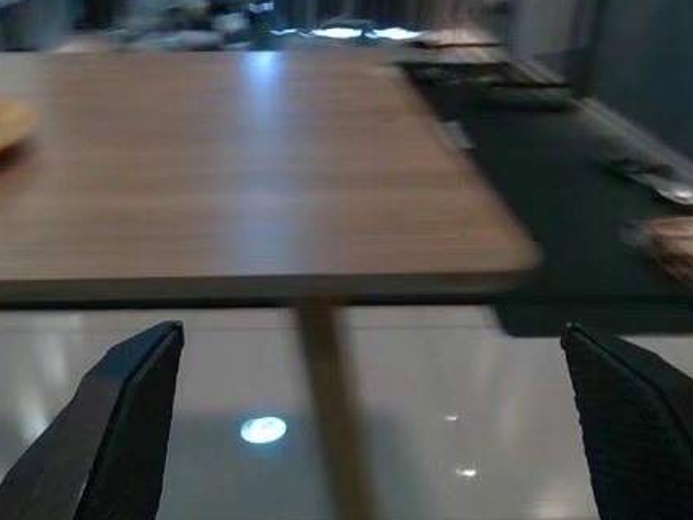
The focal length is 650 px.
**What's the camera depth reading for the surface at x=640, y=409?**
8.6cm

**How far away does the surface at x=121, y=375 sit from the point where this was shot?**
8.4cm

**Compare the depth of the surface at x=73, y=243 and the surface at x=223, y=68. Which is farther?**
The surface at x=223, y=68

**Distance from the surface at x=223, y=68 to the surface at x=640, y=409?**
77.3cm

**Work out how far the surface at x=113, y=288 is from the camera's viewpoint.**
36.2cm

